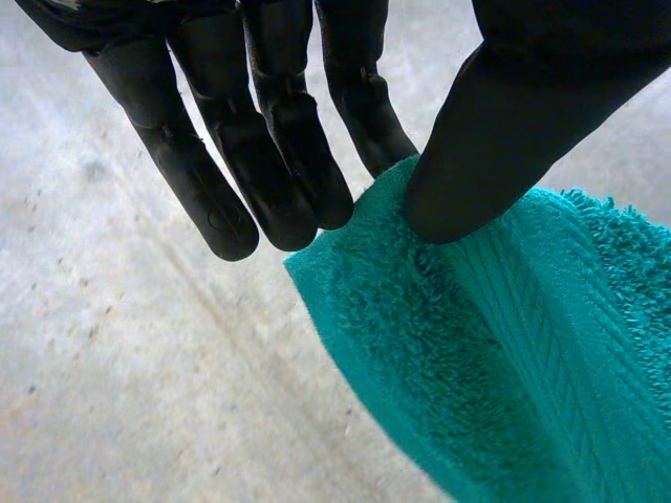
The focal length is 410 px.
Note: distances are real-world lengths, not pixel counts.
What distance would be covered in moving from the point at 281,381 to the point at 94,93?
0.68 meters

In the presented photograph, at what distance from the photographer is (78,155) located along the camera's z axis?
0.75 m

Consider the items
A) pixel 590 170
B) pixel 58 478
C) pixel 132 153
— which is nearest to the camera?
pixel 58 478

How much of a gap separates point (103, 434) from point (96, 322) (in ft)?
0.55

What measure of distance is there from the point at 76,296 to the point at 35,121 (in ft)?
1.20

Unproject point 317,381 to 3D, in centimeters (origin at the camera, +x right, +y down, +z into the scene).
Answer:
(-3.2, 21.2, 68.7)

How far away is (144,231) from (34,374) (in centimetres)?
27.2

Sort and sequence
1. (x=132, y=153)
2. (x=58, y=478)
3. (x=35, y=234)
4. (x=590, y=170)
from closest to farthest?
1. (x=58, y=478)
2. (x=35, y=234)
3. (x=132, y=153)
4. (x=590, y=170)

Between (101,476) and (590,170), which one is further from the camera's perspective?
(590,170)

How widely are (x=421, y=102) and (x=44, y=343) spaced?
2.907 feet

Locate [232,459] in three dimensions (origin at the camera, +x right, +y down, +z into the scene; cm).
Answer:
(-15.4, 30.3, 60.6)

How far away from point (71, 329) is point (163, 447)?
23.0 centimetres

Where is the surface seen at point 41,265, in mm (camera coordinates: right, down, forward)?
(-475, 17, 656)

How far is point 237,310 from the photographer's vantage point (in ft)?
2.31

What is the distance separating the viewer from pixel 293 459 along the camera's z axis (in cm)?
62.7

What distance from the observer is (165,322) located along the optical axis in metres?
0.67

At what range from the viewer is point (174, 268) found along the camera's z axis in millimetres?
708

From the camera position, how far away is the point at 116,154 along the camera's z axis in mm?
772

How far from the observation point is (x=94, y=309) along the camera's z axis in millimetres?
648

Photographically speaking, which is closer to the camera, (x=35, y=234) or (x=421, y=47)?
(x=35, y=234)

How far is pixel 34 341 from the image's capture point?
0.61 m

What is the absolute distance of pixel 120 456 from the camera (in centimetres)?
57.2

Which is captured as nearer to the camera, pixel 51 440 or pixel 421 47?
pixel 51 440
